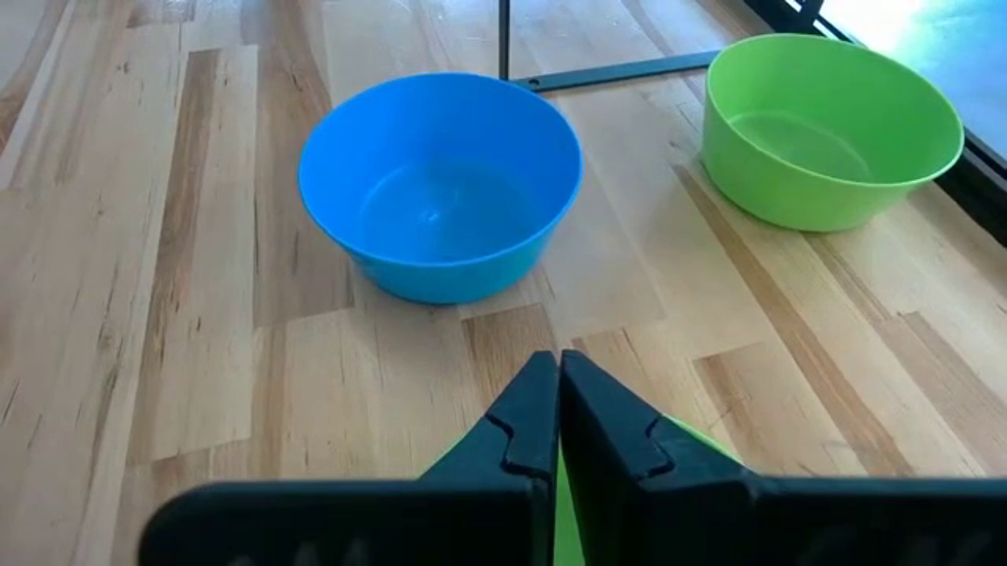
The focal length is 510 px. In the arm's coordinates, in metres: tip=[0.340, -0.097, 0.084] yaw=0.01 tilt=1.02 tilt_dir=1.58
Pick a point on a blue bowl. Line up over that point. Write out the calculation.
Blue bowl: pixel (438, 181)
Going straight down, the gripper lands at: (541, 499)
Gap right in the image ~ -0.050 m
Gap up in the image ~ 0.158 m
Image right, in the arm's axes = (cos(yaw), sin(yaw)) = (cos(0.01), sin(0.01)) = (1.000, 0.010)
Image up, in the arm's axes = (-sin(yaw), cos(yaw)) = (-0.010, 1.000)
Move = gap right * image right + gap up * image up = -0.050 * (1.000, 0.010) + 0.158 * (-0.010, 1.000) = (-0.052, 0.158) m
Goal = tip + move = (0.340, -0.097) + (-0.052, 0.158) = (0.288, 0.061) m
Distance to move = sqrt((-0.052)**2 + 0.158**2) = 0.166 m
Lined up before moving (within 0.02 m)? 0.166 >= 0.02, so no
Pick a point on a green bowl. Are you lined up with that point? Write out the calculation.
Green bowl: pixel (833, 107)
Going straight down, the gripper lands at: (541, 499)
Gap right in the image ~ 0.175 m
Gap up in the image ~ 0.210 m
Image right, in the arm's axes = (cos(yaw), sin(yaw)) = (cos(0.01), sin(0.01)) = (1.000, 0.010)
Image up, in the arm's axes = (-sin(yaw), cos(yaw)) = (-0.010, 1.000)
Move = gap right * image right + gap up * image up = 0.175 * (1.000, 0.010) + 0.210 * (-0.010, 1.000) = (0.173, 0.212) m
Goal = tip + move = (0.340, -0.097) + (0.173, 0.212) = (0.513, 0.115) m
Distance to move = sqrt(0.173**2 + 0.212**2) = 0.274 m
Lined up (within 0.02 m)? 0.274 >= 0.02, so no
